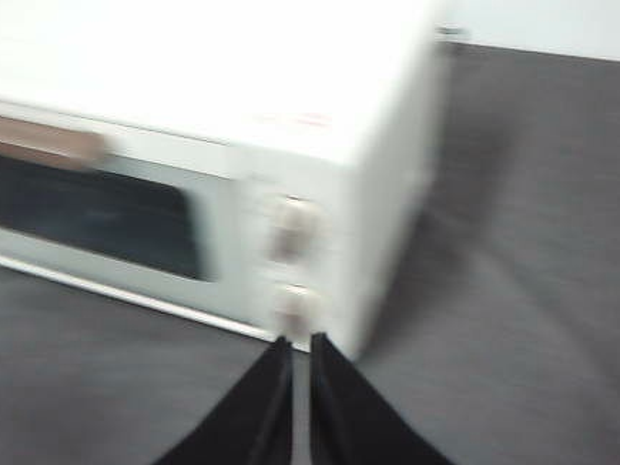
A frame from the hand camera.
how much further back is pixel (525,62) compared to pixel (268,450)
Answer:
25.2in.
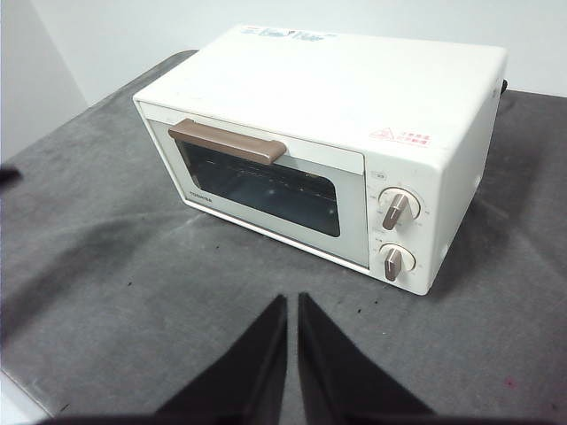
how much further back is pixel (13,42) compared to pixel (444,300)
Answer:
30.3in.
